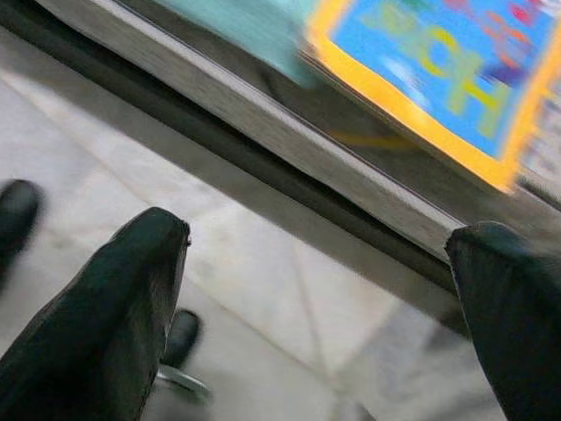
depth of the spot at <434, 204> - 295 millimetres
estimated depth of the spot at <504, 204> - 285 millimetres
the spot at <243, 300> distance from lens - 673 millimetres
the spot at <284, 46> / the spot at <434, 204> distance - 154 millimetres
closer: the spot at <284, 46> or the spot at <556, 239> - the spot at <284, 46>
